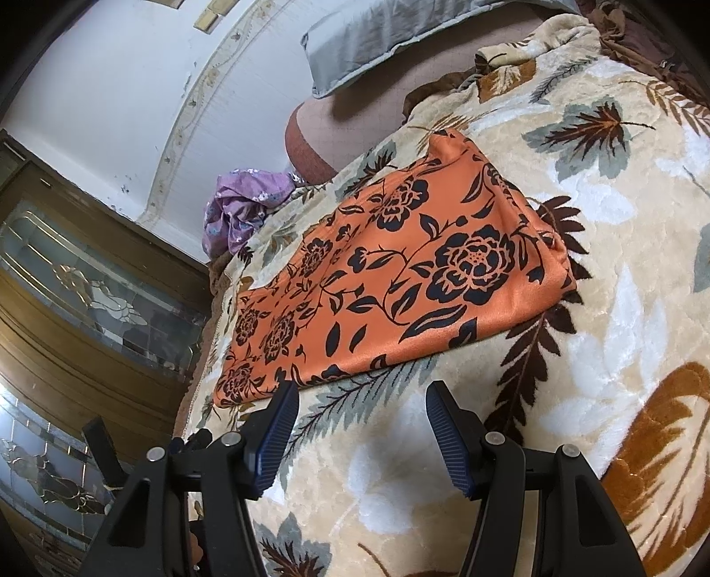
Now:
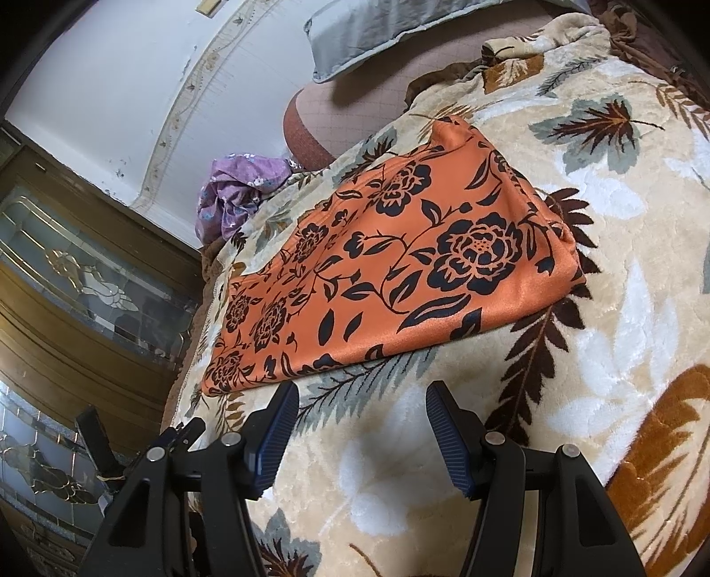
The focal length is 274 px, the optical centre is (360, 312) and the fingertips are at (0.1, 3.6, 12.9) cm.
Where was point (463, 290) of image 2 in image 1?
[459, 301]
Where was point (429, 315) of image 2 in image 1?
[428, 326]
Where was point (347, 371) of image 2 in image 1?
[353, 380]
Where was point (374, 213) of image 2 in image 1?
[375, 228]
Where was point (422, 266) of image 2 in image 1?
[421, 279]
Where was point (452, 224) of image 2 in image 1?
[449, 237]
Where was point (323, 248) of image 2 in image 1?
[328, 263]
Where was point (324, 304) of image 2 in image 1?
[330, 317]
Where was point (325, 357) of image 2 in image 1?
[333, 367]
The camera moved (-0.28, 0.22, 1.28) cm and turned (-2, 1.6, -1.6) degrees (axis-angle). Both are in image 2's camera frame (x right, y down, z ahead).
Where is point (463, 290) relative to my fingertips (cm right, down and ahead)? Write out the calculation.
Same point in image 1: (459, 301)
Lens distortion: small
With the camera's turn undone = (459, 301) rotated by (2, -1.6, 1.6) degrees = (451, 294)
Shift in x = 451 − 463 = -12 px
Pixels from centre = 451 − 360 = 91 px
Depth = (focal length × move right − pixels from centre × move ahead) ÷ shift = (274 × (-0.28) − 91 × 1.28) ÷ (-12) = (-76.72 − 116.48) ÷ (-12) = -193.2 ÷ (-12) = 16.1 cm
Right of the camera ≈ 6.4 cm
Down from the camera ≈ -1.3 cm
From the fingertips = (right, down, depth) − fingertips = (6.4, -1.3, 16.1) − (0.1, 3.6, 12.9) = (6.3, -4.9, 3.2) cm
Between the fingers? no
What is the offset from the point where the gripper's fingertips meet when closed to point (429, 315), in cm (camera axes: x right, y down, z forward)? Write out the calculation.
Same point in image 1: (428, 326)
Lens distortion: small
With the camera's turn undone = (428, 326) rotated by (2, -1.6, 1.6) degrees = (420, 318)
Shift in x = 420 − 429 = -9 px, too small to triangulate
Depth by eye ≈ 16.6 cm
Right of the camera = (x − centre x) × depth ÷ focal length = (429 − 360) × 16.6 ÷ 274 = 4.2 cm
Down from the camera = (y − centre y) × depth ÷ focal length = (315 − 312) × 16.6 ÷ 274 = 0.2 cm
From the fingertips = (right, down, depth) − fingertips = (4.2, 0.2, 16.6) − (0.1, 3.6, 12.9) = (4.1, -3.4, 3.7) cm
Between the fingers? no
